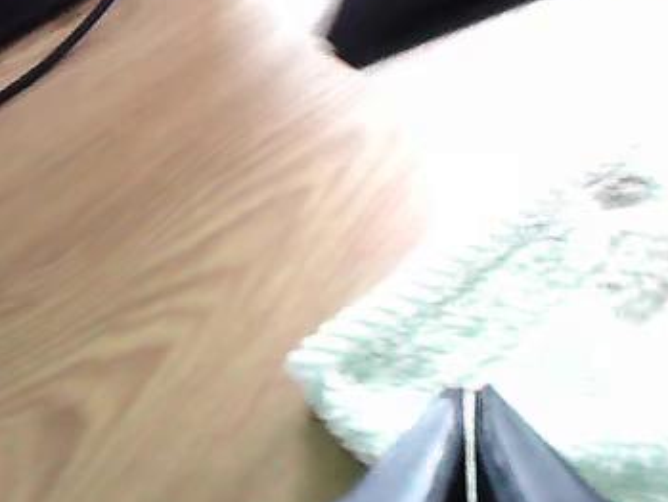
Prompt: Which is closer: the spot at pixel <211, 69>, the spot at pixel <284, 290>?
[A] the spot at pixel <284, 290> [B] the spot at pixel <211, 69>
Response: [A]

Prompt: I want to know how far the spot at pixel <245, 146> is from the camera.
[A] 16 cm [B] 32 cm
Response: [B]

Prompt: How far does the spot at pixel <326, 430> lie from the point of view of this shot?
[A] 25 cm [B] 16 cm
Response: [A]

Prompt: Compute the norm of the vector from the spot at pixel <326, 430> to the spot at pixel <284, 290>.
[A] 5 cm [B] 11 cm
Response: [A]

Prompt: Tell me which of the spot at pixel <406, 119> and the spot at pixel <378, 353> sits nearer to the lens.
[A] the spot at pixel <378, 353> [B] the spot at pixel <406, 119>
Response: [A]

